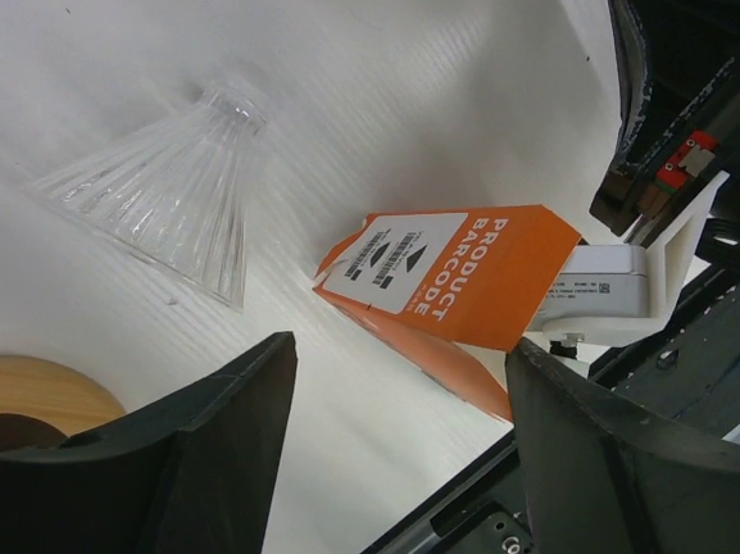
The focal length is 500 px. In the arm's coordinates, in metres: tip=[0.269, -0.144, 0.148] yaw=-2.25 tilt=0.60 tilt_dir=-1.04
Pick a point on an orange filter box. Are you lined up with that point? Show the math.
Orange filter box: at (435, 281)
Going straight down, the gripper lands at: (372, 301)
Gap right in the image ≈ 0.018 m
Gap up in the image ≈ 0.014 m
Image right, in the arm's axes = (cos(yaw), sin(yaw)) = (cos(-2.25), sin(-2.25)) = (-0.628, -0.778)
Image up, in the arm's axes = (-sin(yaw), cos(yaw)) = (0.778, -0.628)
Move = gap right × image right + gap up × image up = 0.018 × (-0.628, -0.778) + 0.014 × (0.778, -0.628) = (0.000, -0.023) m
New position = tip + move = (0.269, -0.144) + (0.000, -0.023) = (0.269, -0.167) m
Distance to move = √(0.000² + (-0.023)²) = 0.023 m
Lined up (within 0.02 m)? 0.023 ≥ 0.02, so no
